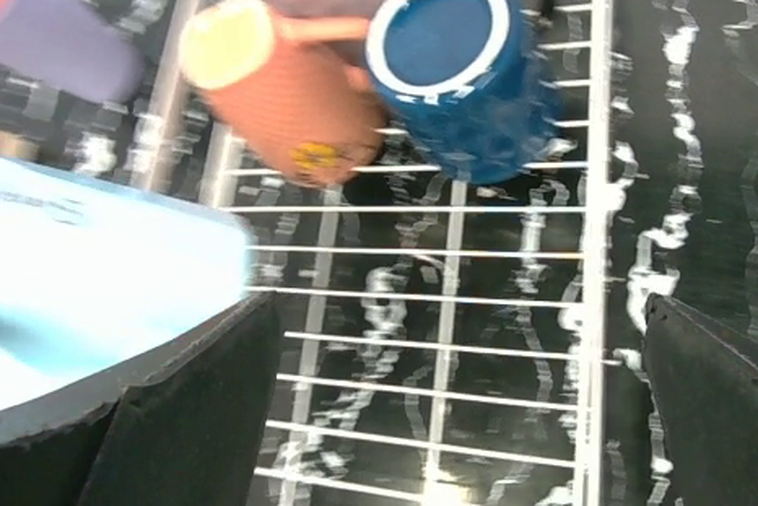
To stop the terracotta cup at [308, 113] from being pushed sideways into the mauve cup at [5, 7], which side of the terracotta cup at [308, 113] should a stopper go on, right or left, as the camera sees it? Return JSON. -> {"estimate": "left"}
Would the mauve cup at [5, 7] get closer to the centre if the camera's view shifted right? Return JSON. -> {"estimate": "no"}
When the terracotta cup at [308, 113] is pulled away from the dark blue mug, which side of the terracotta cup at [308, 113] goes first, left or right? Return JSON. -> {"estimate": "left"}
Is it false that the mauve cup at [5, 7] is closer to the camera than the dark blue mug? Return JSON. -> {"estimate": "yes"}
